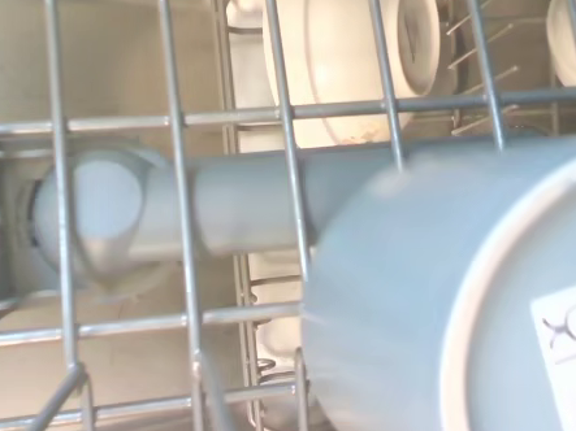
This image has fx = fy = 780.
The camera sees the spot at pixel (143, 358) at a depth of 52 centimetres.
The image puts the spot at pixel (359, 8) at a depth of 45 centimetres.
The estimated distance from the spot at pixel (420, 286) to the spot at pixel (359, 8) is 35 centimetres.
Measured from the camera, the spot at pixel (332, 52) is 46 centimetres away.
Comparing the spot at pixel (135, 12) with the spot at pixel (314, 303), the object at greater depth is the spot at pixel (135, 12).
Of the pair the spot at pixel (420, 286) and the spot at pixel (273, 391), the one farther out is the spot at pixel (273, 391).
